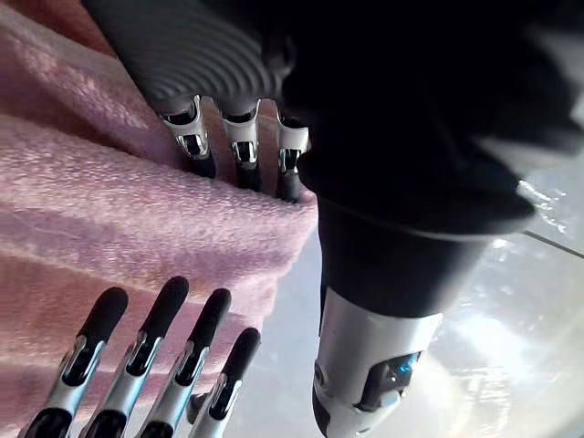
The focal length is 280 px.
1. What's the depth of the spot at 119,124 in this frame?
roughly 12.2 cm
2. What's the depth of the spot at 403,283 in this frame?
roughly 6.6 cm
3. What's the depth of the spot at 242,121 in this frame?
roughly 11.5 cm
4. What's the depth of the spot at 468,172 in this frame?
roughly 5.5 cm
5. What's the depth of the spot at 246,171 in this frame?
roughly 14.3 cm
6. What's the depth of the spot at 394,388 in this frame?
roughly 7.7 cm
